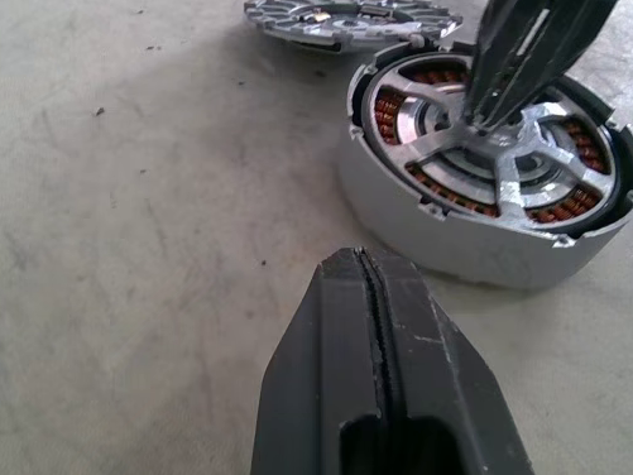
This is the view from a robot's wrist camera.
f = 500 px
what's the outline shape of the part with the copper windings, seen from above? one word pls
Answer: Round
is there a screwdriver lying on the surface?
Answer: No, there's no screwdriver in view.
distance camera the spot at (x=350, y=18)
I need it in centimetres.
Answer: 20.0 cm
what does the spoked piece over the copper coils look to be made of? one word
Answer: Metal
